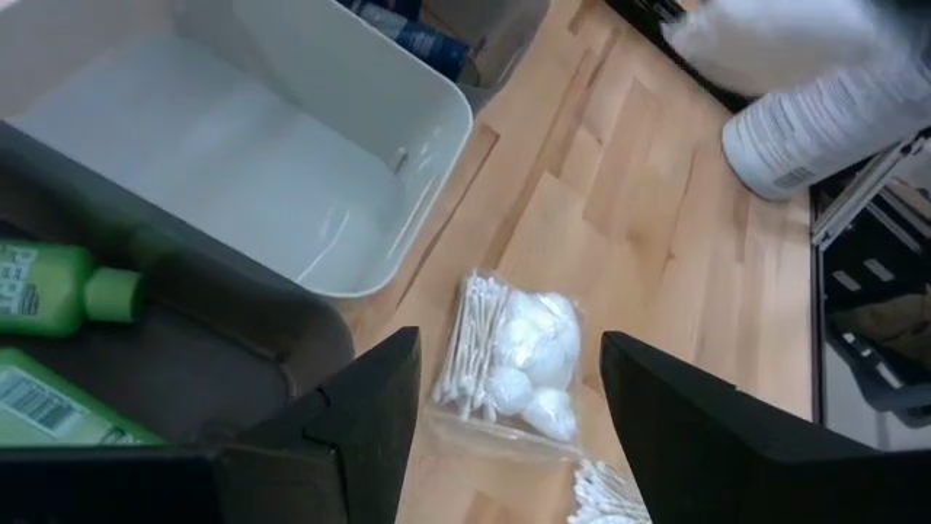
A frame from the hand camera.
Would packing the bright green bottle near <60, 293> away shrink the tally of items right of the gripper in the camera's view?
no

Suppose a fan blew on the white bin near <243, 106> from the side that faces the centre of the picture. Which way would it get pushed, right or left?
left

Which side of the image has the white bin near <243, 106> in it, left or right?
left

